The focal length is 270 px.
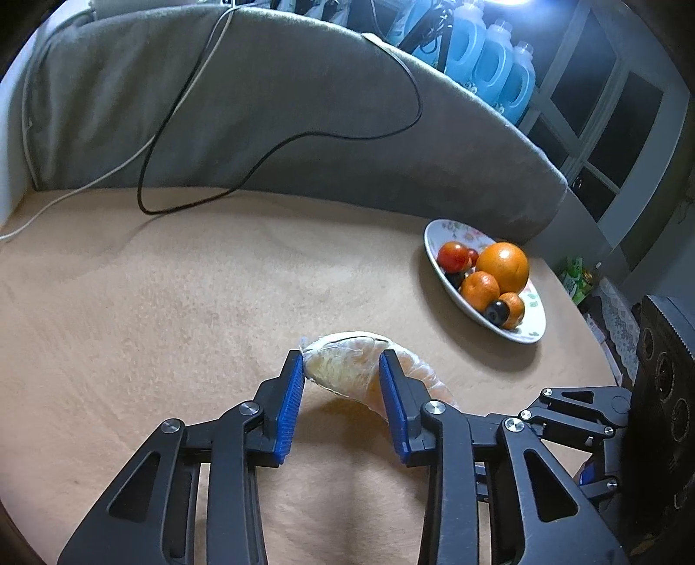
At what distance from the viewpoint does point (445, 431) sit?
6.6 centimetres

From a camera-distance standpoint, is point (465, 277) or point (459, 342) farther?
point (465, 277)

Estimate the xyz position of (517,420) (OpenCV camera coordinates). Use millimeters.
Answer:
(56, 42, 63)

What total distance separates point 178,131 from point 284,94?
105mm

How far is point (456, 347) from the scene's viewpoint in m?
0.209

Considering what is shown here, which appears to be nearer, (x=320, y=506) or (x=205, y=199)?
(x=320, y=506)

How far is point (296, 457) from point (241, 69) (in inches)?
11.13

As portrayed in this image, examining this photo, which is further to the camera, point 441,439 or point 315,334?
point 315,334

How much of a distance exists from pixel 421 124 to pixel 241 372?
0.934 feet

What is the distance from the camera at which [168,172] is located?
0.686 feet

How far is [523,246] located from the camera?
457mm

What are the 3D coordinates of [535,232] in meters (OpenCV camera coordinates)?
(0.392, -0.112, 0.430)

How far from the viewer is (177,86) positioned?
147mm

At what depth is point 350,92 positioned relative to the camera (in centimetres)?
20.1

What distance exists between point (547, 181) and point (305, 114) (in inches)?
16.37

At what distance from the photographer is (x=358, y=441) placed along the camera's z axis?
0.132m

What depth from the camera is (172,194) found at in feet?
0.694

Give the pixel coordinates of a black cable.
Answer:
(279, 144)

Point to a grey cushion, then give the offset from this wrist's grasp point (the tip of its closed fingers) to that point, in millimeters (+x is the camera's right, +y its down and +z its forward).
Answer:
(260, 108), offset (-73, -196, 63)
